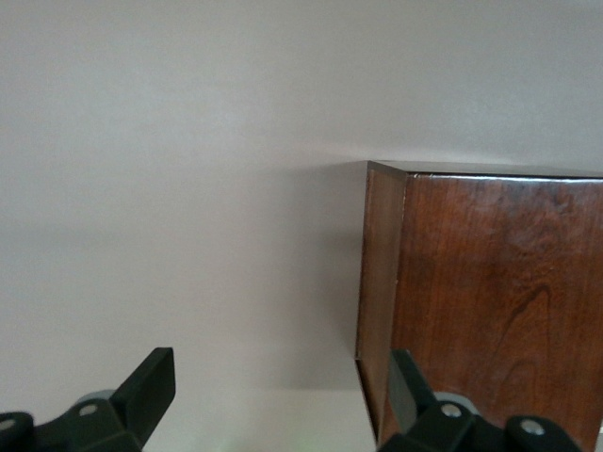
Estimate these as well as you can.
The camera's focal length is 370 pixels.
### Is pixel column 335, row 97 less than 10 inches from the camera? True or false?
False.

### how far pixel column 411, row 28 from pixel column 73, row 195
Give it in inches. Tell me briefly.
Around 22.4 inches, point to point.

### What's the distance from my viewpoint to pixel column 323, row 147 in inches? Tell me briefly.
I'd say 21.8 inches.

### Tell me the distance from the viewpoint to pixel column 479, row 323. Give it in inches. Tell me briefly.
15.4 inches or so.

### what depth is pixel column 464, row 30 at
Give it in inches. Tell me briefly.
It's roughly 20.4 inches from the lens.

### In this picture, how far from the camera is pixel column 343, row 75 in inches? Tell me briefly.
About 20.9 inches.

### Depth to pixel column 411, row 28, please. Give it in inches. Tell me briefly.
That's 20.4 inches.

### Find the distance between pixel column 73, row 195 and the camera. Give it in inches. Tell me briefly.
The camera is 22.4 inches from pixel column 73, row 195.

